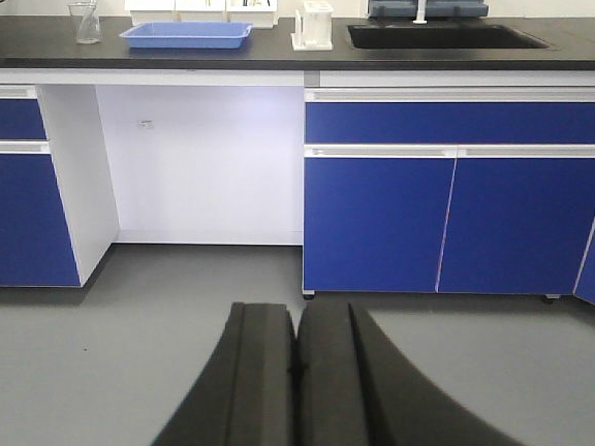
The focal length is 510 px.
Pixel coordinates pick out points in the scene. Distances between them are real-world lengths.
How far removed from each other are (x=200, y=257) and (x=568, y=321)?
119.2 centimetres

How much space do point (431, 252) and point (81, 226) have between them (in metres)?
1.033

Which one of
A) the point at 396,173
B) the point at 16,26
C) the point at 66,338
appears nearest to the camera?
the point at 396,173

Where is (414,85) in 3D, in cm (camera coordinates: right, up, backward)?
(28.1, 33.1, -121.8)

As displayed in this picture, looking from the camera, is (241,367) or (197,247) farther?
(197,247)

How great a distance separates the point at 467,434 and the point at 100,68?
130.9cm

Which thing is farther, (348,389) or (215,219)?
(215,219)

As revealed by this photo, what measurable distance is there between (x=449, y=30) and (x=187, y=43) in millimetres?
858

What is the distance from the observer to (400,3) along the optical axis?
1.747 metres

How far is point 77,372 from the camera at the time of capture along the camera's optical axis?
1.365 metres

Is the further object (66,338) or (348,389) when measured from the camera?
(66,338)

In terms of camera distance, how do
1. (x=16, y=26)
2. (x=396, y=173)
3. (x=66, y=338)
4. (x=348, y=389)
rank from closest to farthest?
(x=348, y=389), (x=396, y=173), (x=66, y=338), (x=16, y=26)

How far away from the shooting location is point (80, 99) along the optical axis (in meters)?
1.502

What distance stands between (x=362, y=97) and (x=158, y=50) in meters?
0.525

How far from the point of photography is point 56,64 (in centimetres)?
121.1

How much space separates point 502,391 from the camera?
4.205ft

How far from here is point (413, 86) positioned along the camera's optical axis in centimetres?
122.0

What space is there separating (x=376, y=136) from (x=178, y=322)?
799mm

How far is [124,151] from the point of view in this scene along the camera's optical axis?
1.712 metres

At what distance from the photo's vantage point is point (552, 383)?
4.271 feet

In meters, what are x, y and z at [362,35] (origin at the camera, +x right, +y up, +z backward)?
(0.210, 0.611, -1.649)

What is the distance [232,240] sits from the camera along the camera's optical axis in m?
1.866

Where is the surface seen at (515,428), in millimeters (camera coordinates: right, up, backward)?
(494, -466, -1189)
